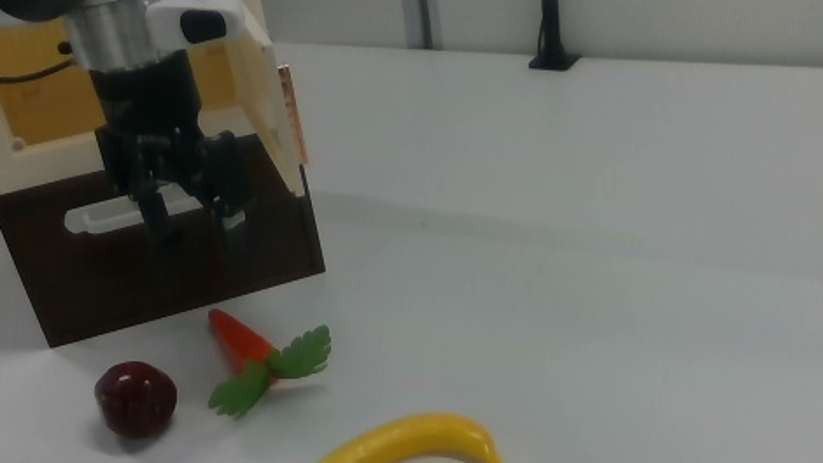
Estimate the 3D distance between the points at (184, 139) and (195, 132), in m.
0.01
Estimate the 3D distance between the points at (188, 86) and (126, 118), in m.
0.05
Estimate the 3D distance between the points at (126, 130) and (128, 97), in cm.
2.8
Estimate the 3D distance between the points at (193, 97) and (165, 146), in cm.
4.6
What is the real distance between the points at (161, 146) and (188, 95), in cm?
4.9
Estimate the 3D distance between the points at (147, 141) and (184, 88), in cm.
6.1
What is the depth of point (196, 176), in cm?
85.3
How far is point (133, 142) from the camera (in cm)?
86.1
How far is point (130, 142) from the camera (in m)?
0.86
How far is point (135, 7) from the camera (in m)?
0.76
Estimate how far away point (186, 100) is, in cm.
81.8
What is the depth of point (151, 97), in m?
0.80
